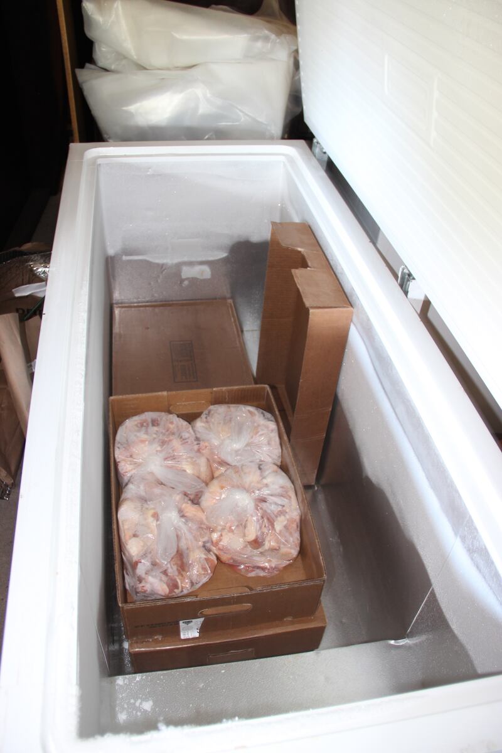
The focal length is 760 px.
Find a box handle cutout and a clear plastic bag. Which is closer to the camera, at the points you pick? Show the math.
Box handle cutout: pixel (225, 610), depth ≈ 134.2 cm
Clear plastic bag: pixel (191, 101), depth ≈ 207.8 cm
Comparison: 134.2 < 207.8
Answer: box handle cutout
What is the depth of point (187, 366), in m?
2.011
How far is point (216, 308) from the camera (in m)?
2.243
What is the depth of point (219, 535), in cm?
147.5
